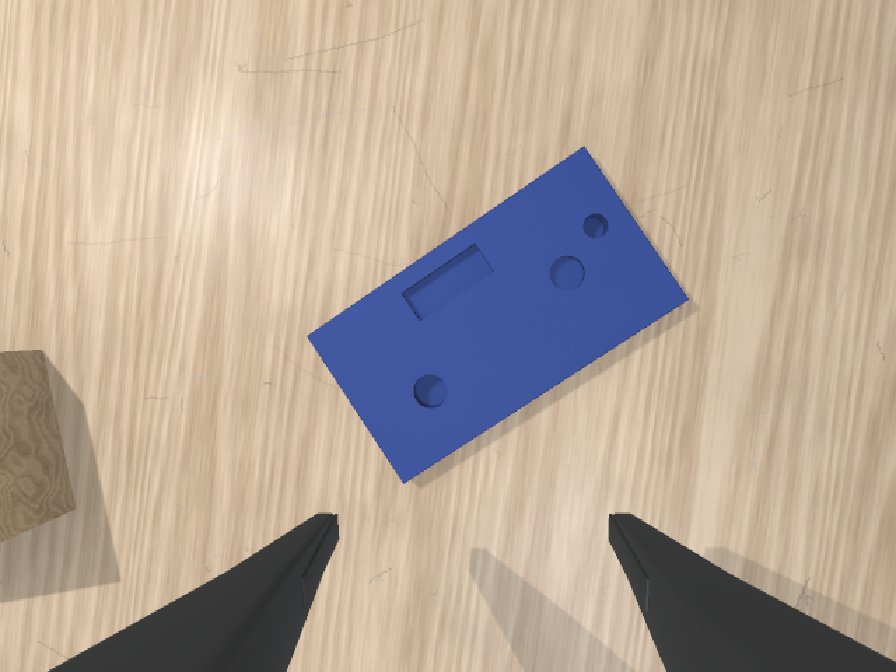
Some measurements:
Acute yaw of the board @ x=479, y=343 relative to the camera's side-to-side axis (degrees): 34 deg
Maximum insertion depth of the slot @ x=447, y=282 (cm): 0.4 cm
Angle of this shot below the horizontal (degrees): 86 deg
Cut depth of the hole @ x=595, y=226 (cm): 0.7 cm
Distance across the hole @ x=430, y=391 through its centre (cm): 1.3 cm
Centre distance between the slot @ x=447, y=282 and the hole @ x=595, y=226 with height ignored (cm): 6.0 cm
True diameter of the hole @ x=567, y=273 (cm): 1.3 cm
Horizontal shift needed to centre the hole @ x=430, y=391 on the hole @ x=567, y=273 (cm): 7.0 cm
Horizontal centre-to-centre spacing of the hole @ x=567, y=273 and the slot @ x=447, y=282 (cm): 4.6 cm
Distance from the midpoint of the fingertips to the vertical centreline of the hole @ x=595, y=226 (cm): 10.7 cm
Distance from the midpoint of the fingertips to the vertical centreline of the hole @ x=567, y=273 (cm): 8.6 cm
